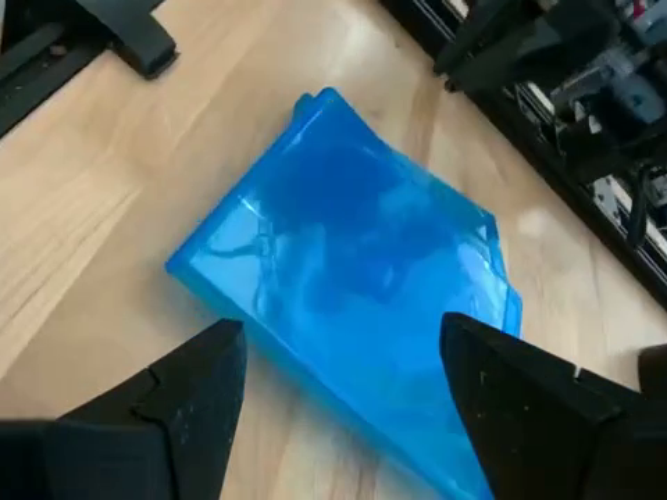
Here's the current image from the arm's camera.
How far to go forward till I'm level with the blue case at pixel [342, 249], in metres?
0.084 metres.
